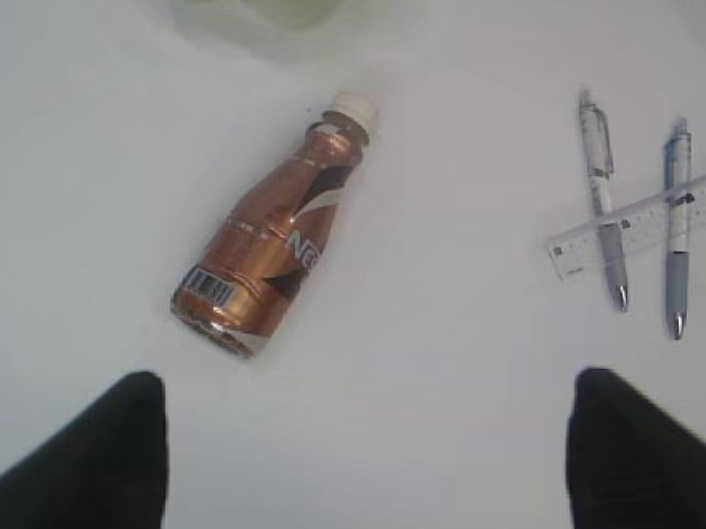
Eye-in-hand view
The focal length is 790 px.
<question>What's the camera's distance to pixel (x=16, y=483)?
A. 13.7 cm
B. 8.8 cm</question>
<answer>B</answer>
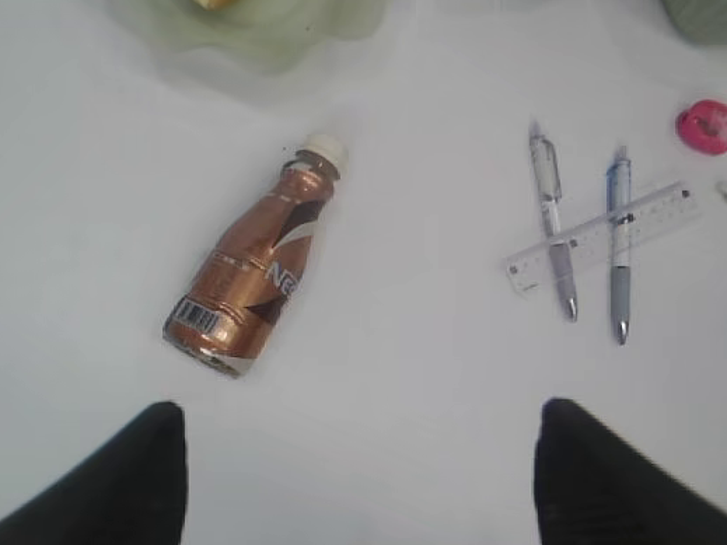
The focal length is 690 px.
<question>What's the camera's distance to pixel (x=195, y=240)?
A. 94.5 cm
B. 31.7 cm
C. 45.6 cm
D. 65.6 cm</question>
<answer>C</answer>
